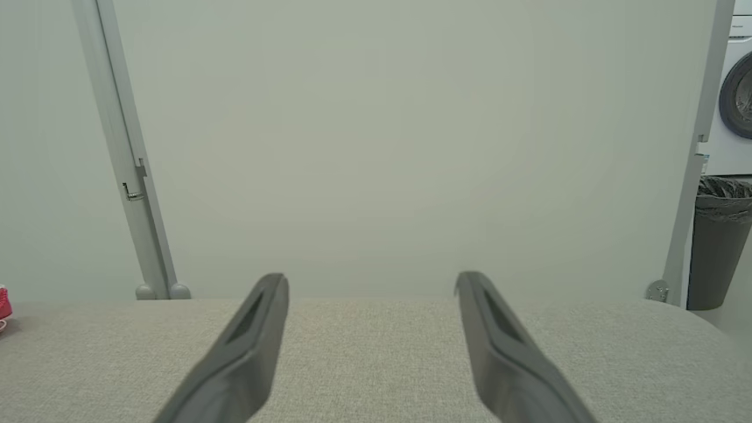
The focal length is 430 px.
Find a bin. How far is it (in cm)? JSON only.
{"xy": [728, 238], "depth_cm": 103.3}
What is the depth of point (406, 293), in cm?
82.2
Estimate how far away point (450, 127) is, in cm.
70.6
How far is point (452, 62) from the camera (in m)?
0.670
